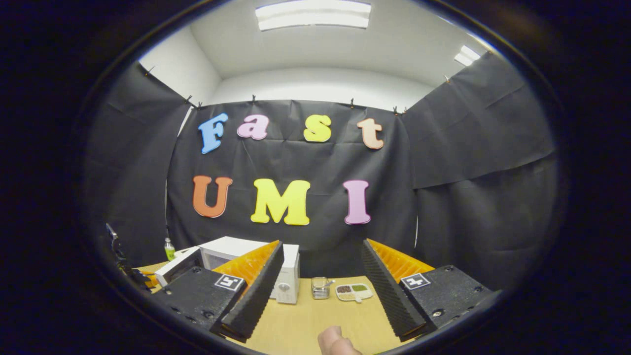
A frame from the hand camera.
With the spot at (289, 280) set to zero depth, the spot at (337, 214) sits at 18 inches.
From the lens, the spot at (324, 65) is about 63 inches away.
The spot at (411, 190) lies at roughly 39 inches from the camera.
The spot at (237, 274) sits 3 inches from the camera.
